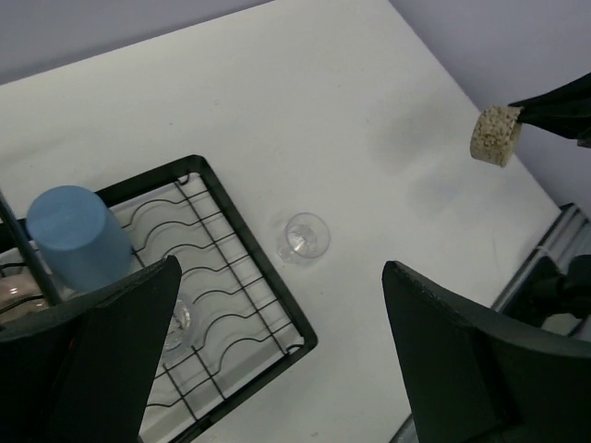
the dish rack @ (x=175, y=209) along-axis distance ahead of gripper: 9 inches
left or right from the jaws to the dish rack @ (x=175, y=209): Left
